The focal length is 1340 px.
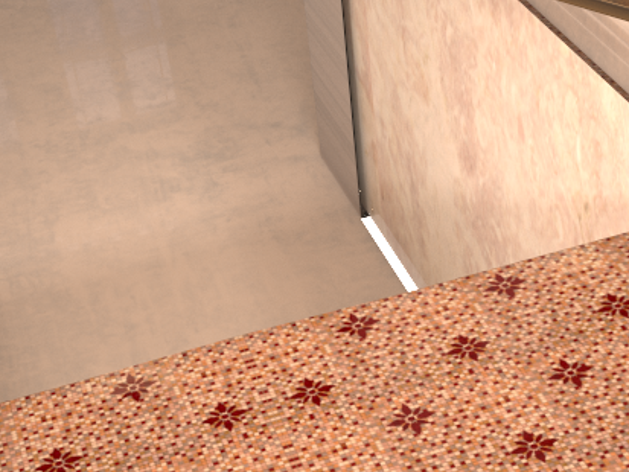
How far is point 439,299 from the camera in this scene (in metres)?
4.87

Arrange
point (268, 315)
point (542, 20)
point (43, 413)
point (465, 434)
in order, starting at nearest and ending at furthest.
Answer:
1. point (465, 434)
2. point (43, 413)
3. point (542, 20)
4. point (268, 315)

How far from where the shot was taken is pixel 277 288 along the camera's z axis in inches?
398

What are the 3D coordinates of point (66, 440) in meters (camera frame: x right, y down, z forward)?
(-0.83, 0.68, 4.43)

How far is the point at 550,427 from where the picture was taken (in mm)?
4253

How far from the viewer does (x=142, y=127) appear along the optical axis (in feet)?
40.6

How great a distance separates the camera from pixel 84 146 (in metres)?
12.2

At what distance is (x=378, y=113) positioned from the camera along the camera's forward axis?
9810mm

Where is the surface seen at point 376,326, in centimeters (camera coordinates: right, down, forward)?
(22, 32, 477)

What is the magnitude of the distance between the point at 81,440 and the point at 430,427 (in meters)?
1.16

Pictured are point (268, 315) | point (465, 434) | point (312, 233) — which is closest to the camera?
point (465, 434)

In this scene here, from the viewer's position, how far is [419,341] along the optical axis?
4678mm

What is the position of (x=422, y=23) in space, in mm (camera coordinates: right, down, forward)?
(656, -1275, 8355)

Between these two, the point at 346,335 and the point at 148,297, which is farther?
the point at 148,297

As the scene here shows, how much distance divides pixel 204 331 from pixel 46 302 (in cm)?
136

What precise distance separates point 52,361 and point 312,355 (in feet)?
17.5

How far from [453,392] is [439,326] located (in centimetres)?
36

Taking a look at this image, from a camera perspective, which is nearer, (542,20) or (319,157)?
(542,20)

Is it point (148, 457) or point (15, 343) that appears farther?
point (15, 343)

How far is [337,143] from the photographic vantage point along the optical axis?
1092 cm

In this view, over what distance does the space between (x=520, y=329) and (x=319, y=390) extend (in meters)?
0.75

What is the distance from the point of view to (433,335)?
15.4 feet

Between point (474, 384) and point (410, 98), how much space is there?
4.71m
